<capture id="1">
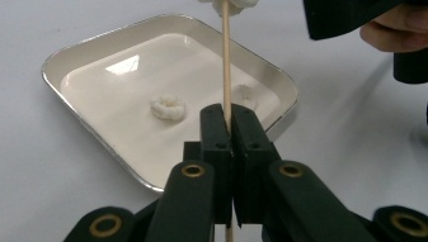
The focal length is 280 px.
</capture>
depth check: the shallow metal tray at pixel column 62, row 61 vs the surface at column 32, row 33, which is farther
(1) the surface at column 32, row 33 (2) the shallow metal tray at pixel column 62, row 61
(1) the surface at column 32, row 33
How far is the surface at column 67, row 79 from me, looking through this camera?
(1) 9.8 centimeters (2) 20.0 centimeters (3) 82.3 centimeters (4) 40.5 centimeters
(2) 20.0 centimeters
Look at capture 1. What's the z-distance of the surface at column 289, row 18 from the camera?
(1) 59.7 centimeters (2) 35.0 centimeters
(2) 35.0 centimeters
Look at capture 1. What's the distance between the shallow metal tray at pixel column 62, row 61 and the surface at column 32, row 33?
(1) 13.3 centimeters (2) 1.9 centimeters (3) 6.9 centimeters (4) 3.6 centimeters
(3) 6.9 centimeters
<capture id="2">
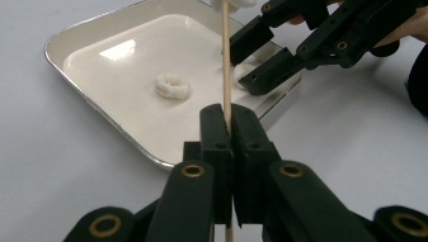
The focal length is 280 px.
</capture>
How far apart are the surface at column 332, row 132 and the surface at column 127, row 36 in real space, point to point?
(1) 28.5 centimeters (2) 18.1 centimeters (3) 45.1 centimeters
(2) 18.1 centimeters
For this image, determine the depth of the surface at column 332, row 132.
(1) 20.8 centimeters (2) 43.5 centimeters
(1) 20.8 centimeters
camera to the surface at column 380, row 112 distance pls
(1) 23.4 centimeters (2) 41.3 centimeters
(1) 23.4 centimeters
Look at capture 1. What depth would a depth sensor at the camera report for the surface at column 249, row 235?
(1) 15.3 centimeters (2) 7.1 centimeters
(1) 15.3 centimeters
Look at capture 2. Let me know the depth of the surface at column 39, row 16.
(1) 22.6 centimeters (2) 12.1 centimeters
(1) 22.6 centimeters
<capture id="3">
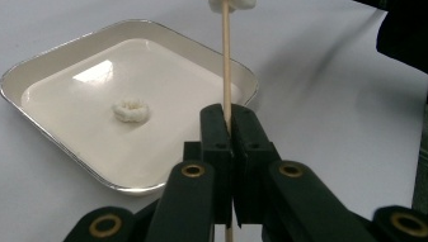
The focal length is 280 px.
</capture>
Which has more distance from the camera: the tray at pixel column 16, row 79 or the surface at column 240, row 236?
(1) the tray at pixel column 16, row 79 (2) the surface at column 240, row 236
(1) the tray at pixel column 16, row 79
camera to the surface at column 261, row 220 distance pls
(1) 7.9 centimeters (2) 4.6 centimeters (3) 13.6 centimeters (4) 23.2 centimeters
(1) 7.9 centimeters
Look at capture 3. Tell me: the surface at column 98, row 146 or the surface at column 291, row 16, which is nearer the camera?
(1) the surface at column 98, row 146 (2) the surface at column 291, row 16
(1) the surface at column 98, row 146
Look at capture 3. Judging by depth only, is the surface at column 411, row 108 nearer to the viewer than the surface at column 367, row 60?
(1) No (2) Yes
(2) Yes
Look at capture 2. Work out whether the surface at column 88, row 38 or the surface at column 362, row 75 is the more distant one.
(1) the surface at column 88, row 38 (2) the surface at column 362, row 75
(2) the surface at column 362, row 75
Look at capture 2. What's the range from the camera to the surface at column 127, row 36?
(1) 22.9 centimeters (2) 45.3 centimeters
(1) 22.9 centimeters
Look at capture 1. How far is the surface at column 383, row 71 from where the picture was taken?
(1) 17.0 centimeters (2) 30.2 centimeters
(2) 30.2 centimeters
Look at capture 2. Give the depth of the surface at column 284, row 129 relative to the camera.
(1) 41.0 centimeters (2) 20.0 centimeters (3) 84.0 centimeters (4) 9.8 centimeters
(2) 20.0 centimeters
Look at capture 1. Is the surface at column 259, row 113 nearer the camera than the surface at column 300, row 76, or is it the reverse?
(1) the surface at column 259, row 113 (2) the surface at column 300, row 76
(1) the surface at column 259, row 113
